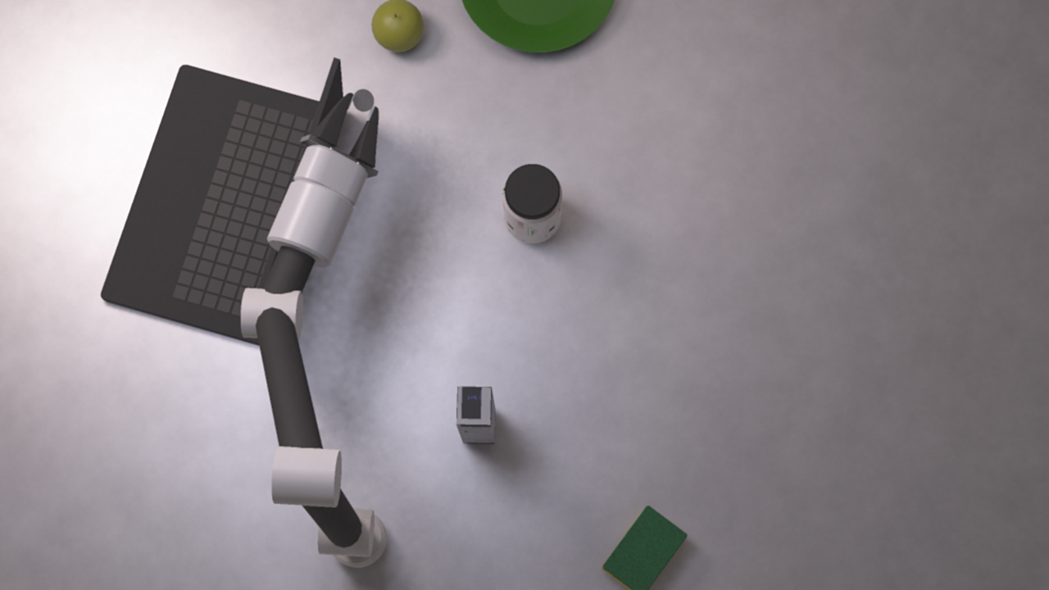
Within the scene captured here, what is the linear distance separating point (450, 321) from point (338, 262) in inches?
6.23

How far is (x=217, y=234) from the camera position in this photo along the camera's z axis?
204.0 cm

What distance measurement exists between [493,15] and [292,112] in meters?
0.283

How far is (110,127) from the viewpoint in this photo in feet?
6.832

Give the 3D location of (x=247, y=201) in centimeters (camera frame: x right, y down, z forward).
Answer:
(-34.3, -11.5, 204.8)

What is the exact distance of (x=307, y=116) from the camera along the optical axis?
2071 millimetres

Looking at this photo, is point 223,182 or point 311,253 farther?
point 223,182

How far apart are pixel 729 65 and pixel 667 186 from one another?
0.178 m

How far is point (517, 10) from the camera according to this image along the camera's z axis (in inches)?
82.94

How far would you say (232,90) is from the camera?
2.079 m

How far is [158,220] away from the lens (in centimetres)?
204.5

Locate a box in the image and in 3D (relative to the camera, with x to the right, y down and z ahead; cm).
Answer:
(475, 415), at (-5.4, 13.2, 182.3)

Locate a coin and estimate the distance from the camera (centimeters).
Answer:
[363,100], 179.3 centimeters

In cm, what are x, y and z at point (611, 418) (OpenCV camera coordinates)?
(10.6, 15.0, 200.4)

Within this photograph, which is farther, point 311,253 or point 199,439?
point 199,439

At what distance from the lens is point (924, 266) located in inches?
80.31

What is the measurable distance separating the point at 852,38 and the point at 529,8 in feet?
1.357

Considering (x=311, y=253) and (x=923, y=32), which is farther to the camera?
(x=923, y=32)

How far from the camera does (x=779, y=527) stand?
1976 mm
